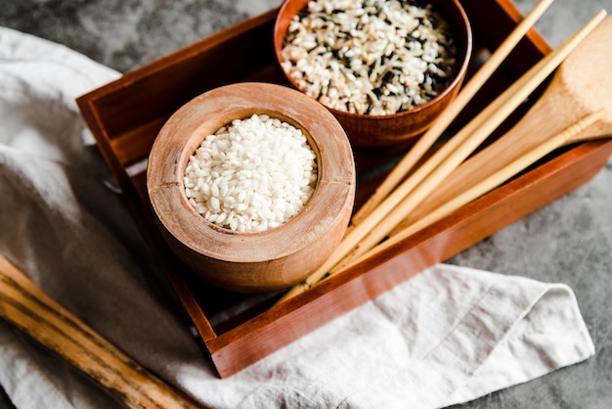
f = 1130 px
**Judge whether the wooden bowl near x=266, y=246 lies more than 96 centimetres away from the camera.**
no

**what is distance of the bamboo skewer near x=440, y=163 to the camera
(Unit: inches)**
22.7 inches

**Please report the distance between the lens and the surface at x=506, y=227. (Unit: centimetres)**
62.9 centimetres

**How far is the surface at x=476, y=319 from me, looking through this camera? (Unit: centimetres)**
59.6 centimetres

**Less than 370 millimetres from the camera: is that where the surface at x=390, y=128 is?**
no

